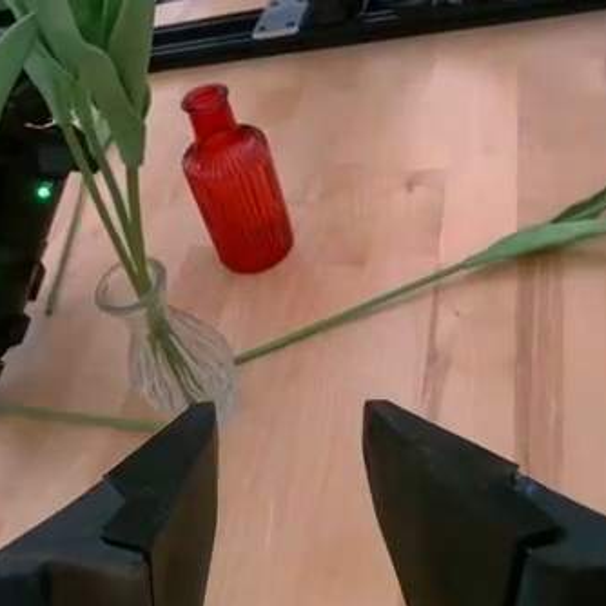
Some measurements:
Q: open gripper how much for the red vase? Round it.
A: 2 inches.
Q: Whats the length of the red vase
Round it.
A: 5 inches.
